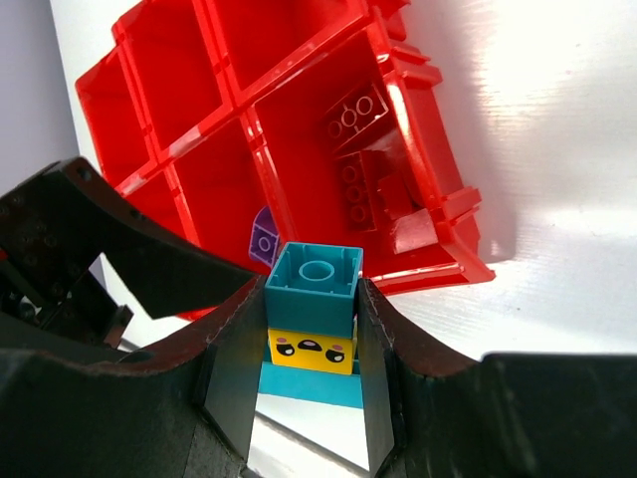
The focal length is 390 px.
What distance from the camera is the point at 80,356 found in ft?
0.54

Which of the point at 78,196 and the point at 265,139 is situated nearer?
the point at 78,196

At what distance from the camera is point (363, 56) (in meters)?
0.25

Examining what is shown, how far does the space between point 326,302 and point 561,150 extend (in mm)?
199

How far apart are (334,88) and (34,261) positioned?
21.3 cm

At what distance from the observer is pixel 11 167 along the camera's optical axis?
61.0cm

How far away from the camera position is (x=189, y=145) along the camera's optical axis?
0.33 meters

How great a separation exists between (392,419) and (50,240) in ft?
0.60

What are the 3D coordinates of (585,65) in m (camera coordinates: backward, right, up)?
(-0.225, 0.151, 0.100)

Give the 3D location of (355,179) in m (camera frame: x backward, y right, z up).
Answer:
(-0.312, 0.023, 0.046)

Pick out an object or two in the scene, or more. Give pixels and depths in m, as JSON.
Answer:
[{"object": "teal brick", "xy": [317, 283], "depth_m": 0.142}, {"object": "tray", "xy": [159, 90], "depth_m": 0.365}]

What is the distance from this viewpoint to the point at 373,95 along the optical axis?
28.6 cm

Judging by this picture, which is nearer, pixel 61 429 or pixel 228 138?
pixel 61 429

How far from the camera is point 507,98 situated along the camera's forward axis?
25.3cm

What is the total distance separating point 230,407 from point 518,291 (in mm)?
247

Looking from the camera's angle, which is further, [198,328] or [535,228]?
[535,228]

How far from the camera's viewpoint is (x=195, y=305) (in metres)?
0.22

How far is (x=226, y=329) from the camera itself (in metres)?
0.09
